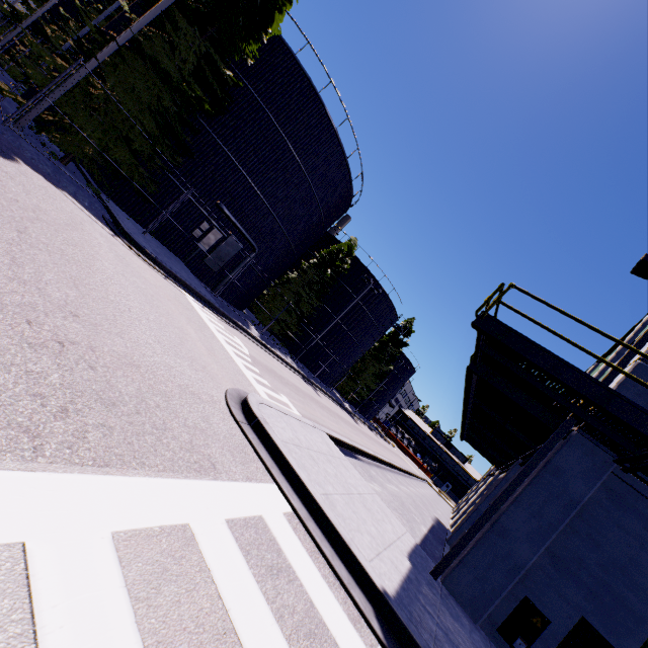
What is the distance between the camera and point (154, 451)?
138 inches

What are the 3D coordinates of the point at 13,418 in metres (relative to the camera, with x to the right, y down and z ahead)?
(-2.37, 0.72, 2.47)

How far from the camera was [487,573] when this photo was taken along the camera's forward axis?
7.44m

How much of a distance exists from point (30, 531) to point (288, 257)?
75.7ft

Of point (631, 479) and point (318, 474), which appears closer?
point (318, 474)

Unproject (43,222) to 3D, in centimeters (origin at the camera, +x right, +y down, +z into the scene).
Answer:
(-551, -199, 635)

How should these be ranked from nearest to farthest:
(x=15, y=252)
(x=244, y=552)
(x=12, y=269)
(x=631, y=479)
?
(x=244, y=552) < (x=12, y=269) < (x=15, y=252) < (x=631, y=479)

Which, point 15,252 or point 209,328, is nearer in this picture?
point 15,252

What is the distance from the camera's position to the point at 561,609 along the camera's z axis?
6.95 meters

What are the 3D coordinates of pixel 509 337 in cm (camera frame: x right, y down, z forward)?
(394, 29, 687)

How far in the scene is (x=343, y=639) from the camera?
354 centimetres

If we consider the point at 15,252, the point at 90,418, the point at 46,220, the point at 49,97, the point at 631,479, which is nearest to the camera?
the point at 90,418

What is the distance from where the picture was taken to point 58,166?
1116 cm

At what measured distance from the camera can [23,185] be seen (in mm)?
7207

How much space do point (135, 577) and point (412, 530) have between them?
35.8ft

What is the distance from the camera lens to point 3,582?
5.52ft

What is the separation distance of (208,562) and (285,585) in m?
1.09

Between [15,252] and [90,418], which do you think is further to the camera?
[15,252]

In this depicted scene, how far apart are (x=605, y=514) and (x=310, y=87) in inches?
853

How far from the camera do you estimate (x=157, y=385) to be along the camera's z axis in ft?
15.6

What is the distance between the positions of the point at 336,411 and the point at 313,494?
19.3 meters

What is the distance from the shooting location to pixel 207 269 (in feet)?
63.8

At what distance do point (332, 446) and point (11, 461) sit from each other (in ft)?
29.7
